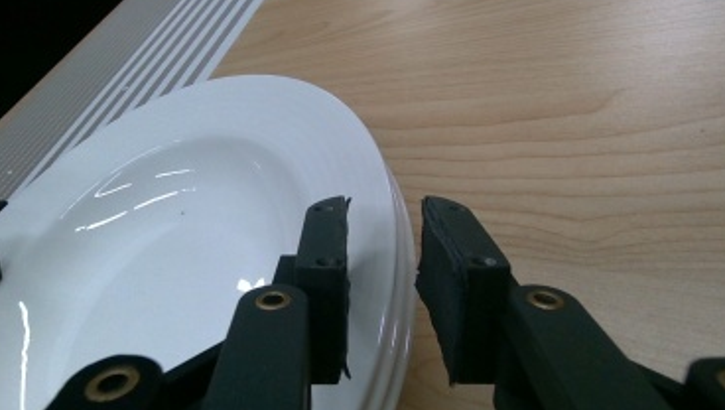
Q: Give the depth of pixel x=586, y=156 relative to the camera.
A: 0.17 m
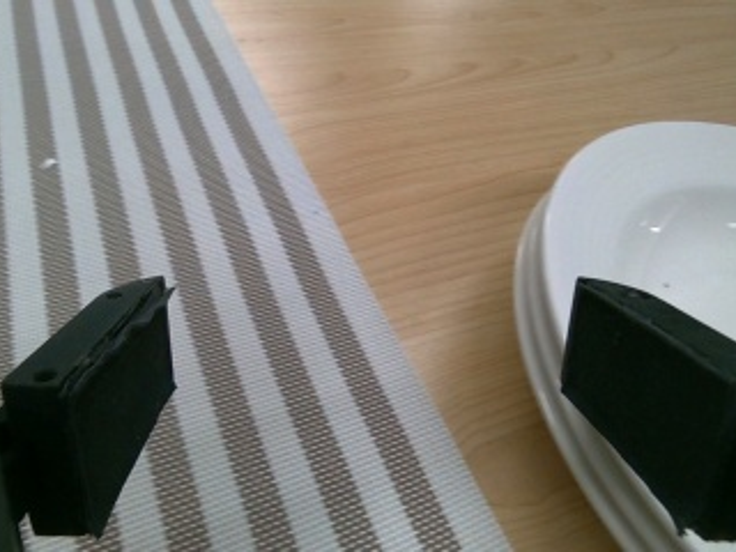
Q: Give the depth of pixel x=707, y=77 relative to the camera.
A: 0.38 m
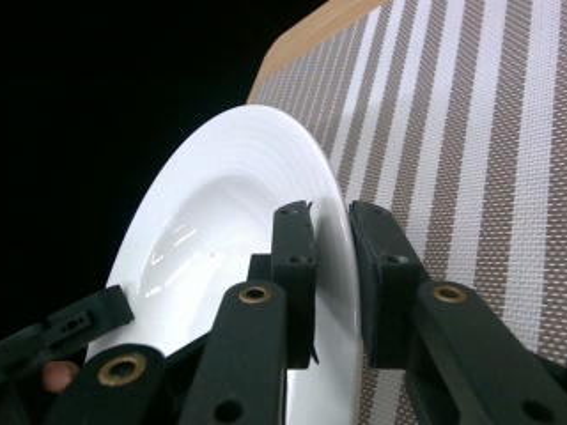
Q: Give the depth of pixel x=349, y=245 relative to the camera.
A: 0.09 m
